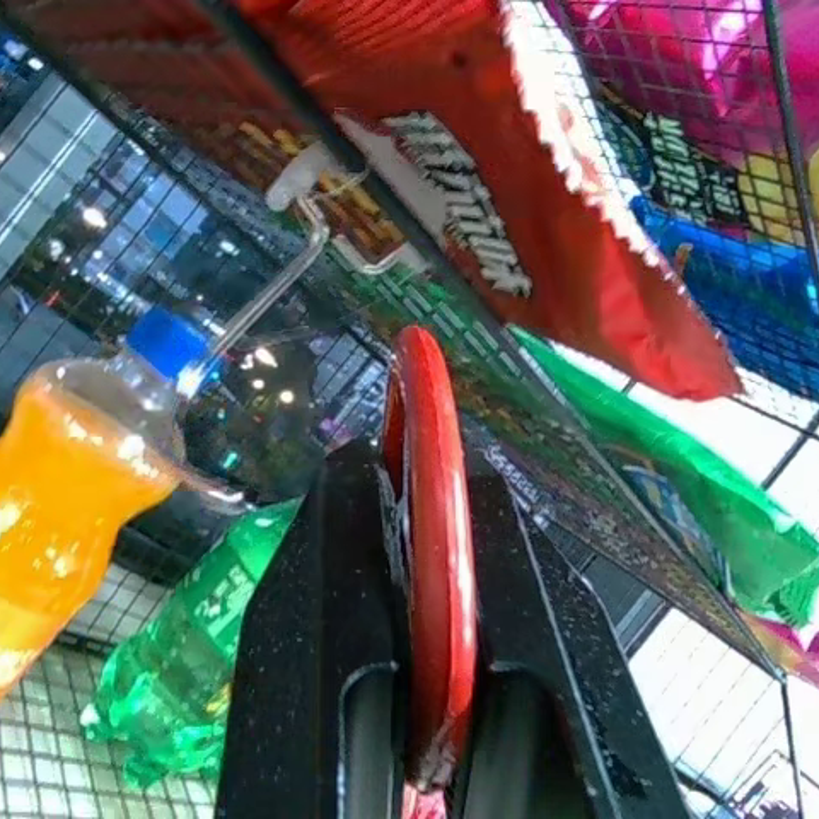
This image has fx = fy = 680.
The red bottle opener, length end to end (millimetres)? -> 44
The red bottle opener — depth (millimetres)? -> 61
